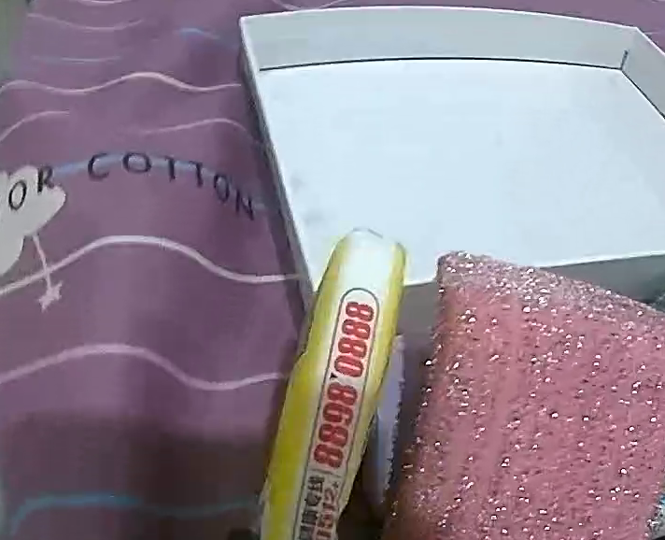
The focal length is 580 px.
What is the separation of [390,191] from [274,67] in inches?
4.26

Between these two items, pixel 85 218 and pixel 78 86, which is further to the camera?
pixel 78 86

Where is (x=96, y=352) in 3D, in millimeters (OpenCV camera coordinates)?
(-67, 22, 152)

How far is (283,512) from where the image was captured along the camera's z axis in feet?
0.316

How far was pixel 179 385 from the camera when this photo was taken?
160 mm

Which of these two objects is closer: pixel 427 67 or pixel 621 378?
pixel 621 378

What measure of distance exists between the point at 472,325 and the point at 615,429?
0.154ft

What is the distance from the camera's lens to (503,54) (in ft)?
1.087

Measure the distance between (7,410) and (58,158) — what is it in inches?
4.23

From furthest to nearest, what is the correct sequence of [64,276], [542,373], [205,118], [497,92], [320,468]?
[497,92] > [205,118] > [64,276] > [542,373] > [320,468]

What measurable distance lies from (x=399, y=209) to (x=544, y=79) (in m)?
0.162

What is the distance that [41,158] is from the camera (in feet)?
0.684

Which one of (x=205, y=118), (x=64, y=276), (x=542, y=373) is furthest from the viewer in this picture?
(x=205, y=118)

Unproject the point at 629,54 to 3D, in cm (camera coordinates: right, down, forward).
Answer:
(20.4, -16.0, 34.3)

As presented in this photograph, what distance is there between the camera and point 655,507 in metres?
0.126

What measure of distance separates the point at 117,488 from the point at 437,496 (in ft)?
0.262

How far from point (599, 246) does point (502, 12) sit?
15.6 centimetres

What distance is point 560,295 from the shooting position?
0.138m

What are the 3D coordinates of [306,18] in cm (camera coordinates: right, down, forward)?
(-1.1, -13.7, 28.8)

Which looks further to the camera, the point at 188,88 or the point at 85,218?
the point at 188,88

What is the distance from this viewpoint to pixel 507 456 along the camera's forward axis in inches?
5.06

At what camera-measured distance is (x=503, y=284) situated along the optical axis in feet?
0.455

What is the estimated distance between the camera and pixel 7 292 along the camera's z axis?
0.175 metres
